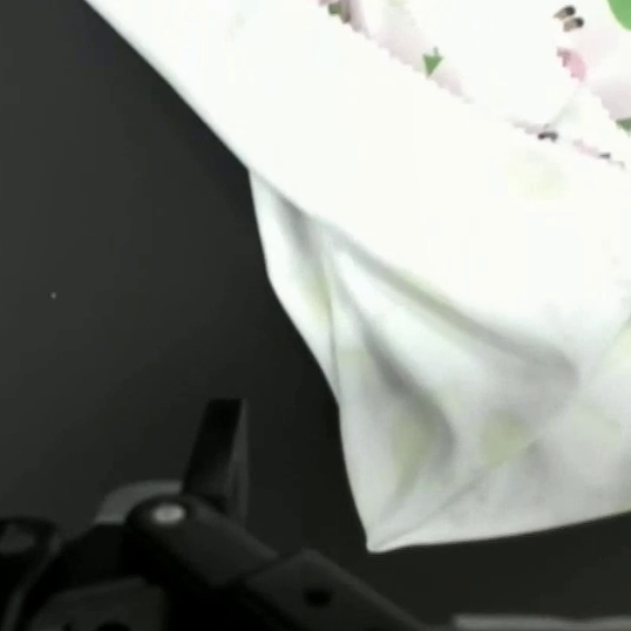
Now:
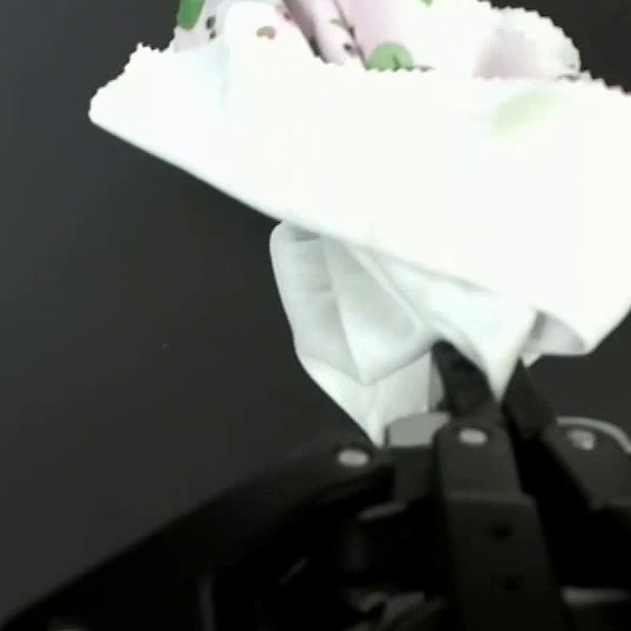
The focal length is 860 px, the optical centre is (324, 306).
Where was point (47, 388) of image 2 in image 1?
out of view
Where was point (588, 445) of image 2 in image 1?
on the gripper
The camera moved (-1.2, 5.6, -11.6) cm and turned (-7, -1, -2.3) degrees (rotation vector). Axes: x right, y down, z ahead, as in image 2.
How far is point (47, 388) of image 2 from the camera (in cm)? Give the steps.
Match in image 1: out of view, so can't triangulate
Depth ≈ 36.3 cm
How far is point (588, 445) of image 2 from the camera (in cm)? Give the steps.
Match in image 1: it moves with the camera, so can't triangulate
Depth ≈ 12.7 cm
